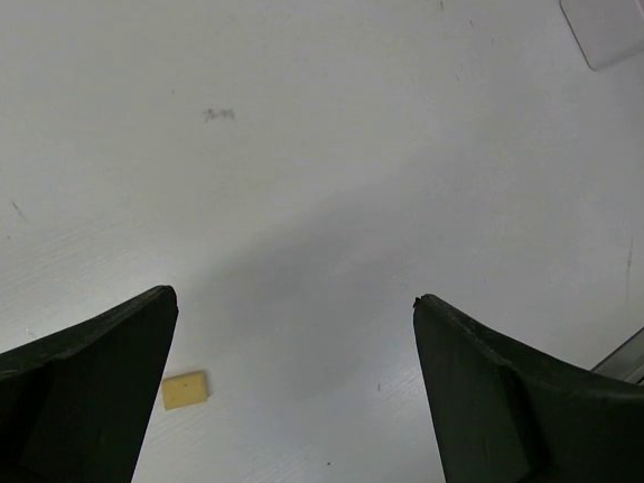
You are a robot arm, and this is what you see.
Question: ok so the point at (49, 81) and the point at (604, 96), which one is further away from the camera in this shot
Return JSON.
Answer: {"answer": "point at (604, 96)"}

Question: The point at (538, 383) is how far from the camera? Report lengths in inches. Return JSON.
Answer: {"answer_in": 2.9}

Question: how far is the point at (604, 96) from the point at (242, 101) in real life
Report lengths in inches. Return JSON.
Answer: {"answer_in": 15.9}

